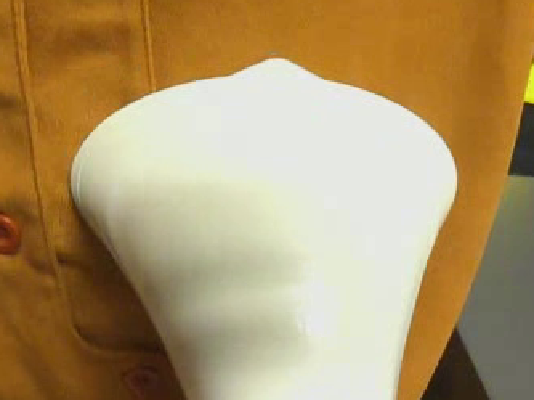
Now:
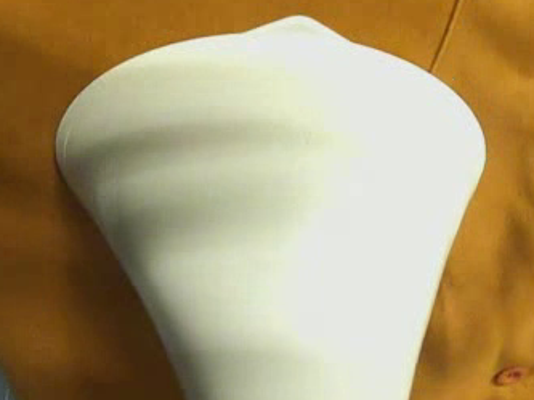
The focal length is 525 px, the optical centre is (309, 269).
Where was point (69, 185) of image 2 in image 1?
moved
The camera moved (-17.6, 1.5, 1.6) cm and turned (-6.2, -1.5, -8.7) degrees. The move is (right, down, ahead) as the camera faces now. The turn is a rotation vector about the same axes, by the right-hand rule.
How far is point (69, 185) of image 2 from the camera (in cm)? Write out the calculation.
In image 1: it moved, so can't triangulate
Depth by eye ≈ 12.5 cm
